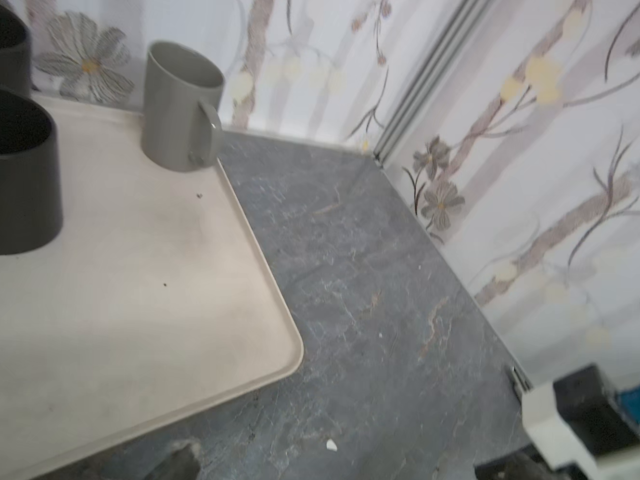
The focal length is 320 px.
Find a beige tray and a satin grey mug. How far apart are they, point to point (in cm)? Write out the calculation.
Beige tray: at (102, 320), depth: about 28.0 cm
Satin grey mug: at (176, 110), depth: about 36.3 cm
Difference in the image plane: about 21.3 cm
Depth difference = 36.3 - 28.0 = 8.3 cm
Total distance = sqrt(difference in the image plane^2 + depth difference^2) = sqrt(21.3^2 + 8.3^2) = 22.9 cm
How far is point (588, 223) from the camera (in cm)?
57.0
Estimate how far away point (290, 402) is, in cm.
33.2
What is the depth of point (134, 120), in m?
0.429
